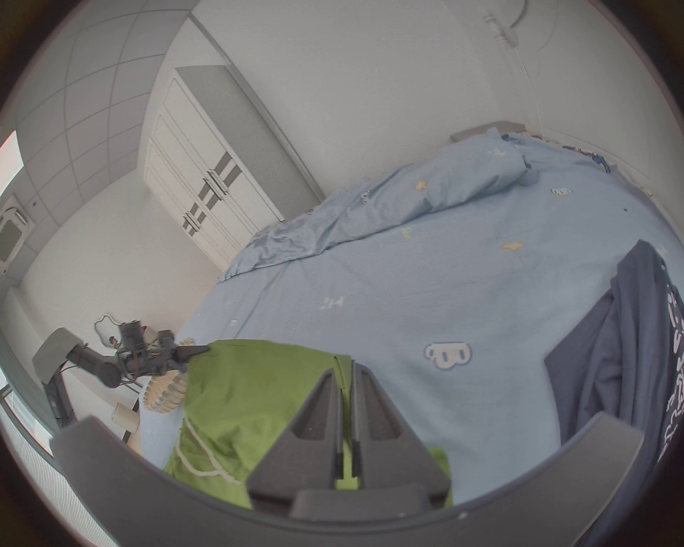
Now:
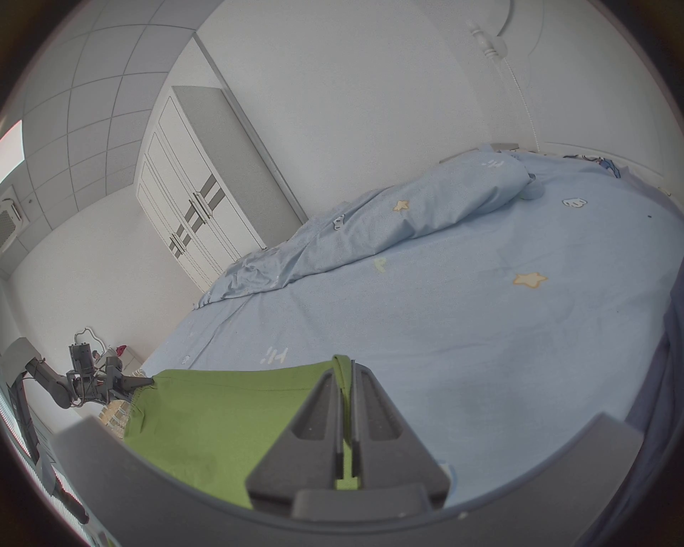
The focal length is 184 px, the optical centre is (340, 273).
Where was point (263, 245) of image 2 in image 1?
[281, 218]
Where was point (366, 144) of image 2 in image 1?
[379, 117]
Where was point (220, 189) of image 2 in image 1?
[236, 166]
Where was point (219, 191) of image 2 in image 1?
[235, 168]
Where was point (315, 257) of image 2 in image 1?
[348, 227]
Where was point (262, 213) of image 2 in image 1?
[278, 187]
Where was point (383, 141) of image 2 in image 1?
[396, 115]
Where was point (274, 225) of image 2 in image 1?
[290, 198]
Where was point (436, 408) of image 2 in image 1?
[455, 316]
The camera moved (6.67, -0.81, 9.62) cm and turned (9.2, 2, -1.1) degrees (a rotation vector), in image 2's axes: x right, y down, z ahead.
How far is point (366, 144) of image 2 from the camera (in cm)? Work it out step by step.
In image 1: (379, 117)
Lens distortion: too large to triangulate
Depth ≈ 110.2 cm
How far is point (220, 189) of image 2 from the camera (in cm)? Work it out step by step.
In image 1: (236, 166)
Lens distortion: too large to triangulate
Depth ≈ 104.6 cm
